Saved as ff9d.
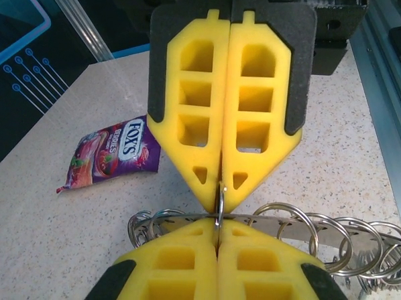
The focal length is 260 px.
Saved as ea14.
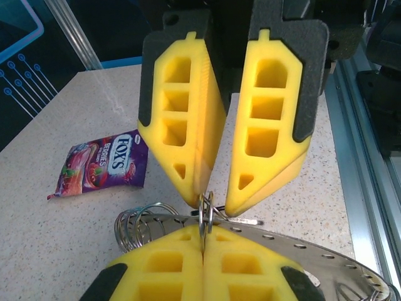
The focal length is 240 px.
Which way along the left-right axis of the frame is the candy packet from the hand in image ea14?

left

